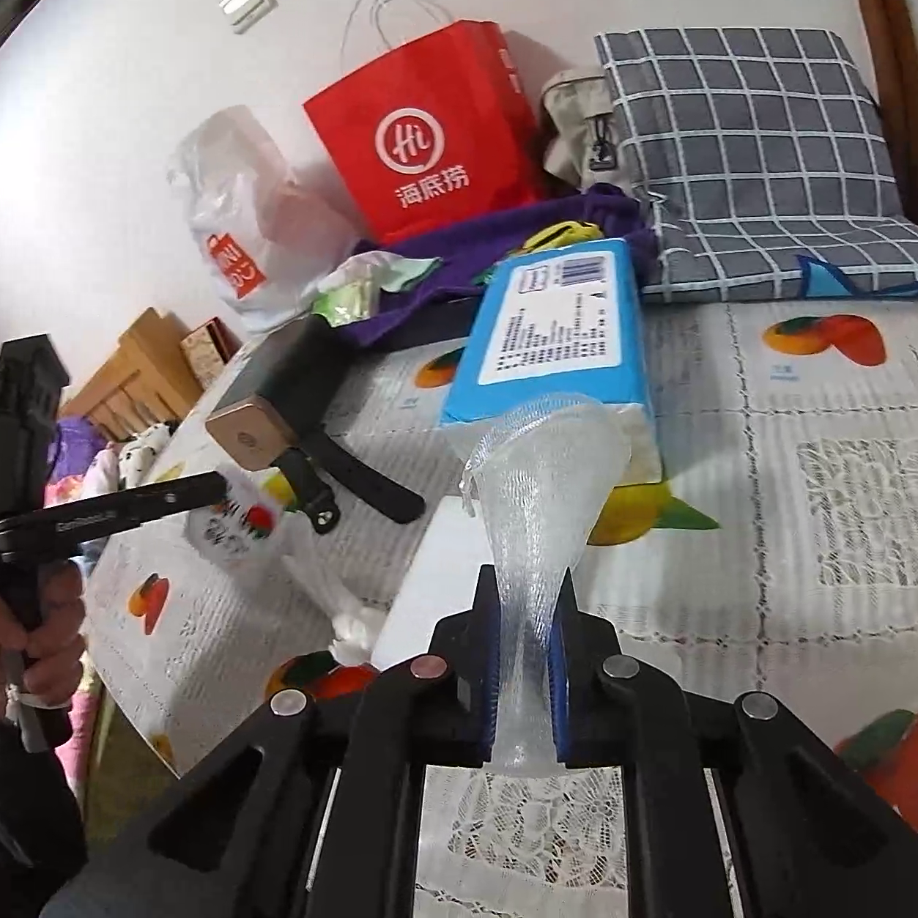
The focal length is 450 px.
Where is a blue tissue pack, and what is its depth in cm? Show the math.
Location: (557, 324)
Opposite edges: (452, 384), (643, 358)
Apparent span = √((643 - 452)² + (384 - 358)²) = 193 px
Real span ≈ 8.7 cm
Distance from the camera = focal length × real span / apparent span = 450 × 8.7 / 193 = 20.3 cm
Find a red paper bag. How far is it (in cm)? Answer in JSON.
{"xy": [427, 132], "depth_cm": 39.3}
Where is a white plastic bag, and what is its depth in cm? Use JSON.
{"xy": [268, 238], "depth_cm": 44.1}
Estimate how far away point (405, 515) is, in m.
0.24
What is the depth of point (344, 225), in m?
0.51
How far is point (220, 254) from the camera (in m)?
0.46
